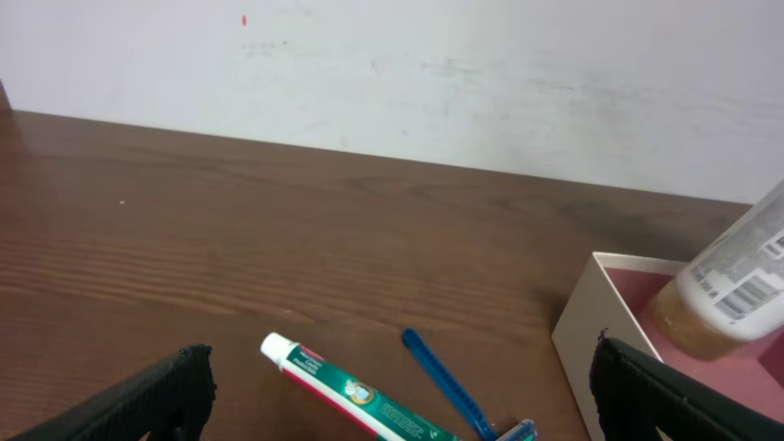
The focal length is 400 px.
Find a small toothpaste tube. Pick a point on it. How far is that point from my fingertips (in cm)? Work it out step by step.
Where the fingertips would meet: at (391, 362), depth: about 9.5 cm
Small toothpaste tube: at (387, 420), depth: about 24.4 cm
Forward = object depth - fingertip depth = 24.4 - 9.5 = 14.9 cm
Right of the fingertips: about -0.4 cm
Down from the fingertips: about 8.9 cm
Straight-line distance = sqrt(forward^2 + right^2 + down^2) = sqrt(14.9^2 + (-0.4)^2 + 8.9^2) = 17.4 cm
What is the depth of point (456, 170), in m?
0.603
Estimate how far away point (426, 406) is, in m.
0.270
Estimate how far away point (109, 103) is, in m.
0.579
